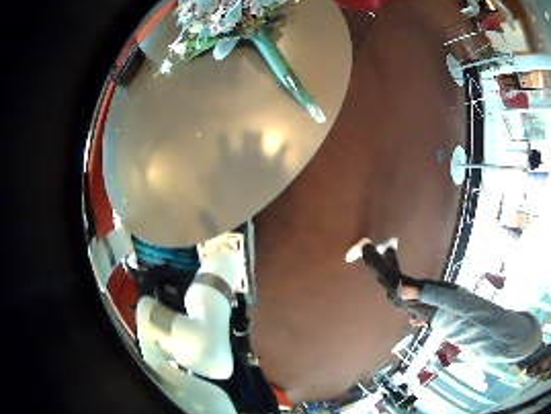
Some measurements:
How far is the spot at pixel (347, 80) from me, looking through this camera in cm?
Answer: 27.7 centimeters from the camera.
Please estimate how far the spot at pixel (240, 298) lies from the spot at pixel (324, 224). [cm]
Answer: The distance is about 77.2 centimeters.
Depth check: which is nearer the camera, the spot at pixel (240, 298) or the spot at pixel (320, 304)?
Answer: That's the spot at pixel (240, 298).
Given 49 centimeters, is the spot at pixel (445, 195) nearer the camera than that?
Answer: No
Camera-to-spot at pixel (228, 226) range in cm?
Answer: The camera is 35.8 centimeters from the spot at pixel (228, 226).
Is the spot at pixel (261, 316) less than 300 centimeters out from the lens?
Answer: Yes
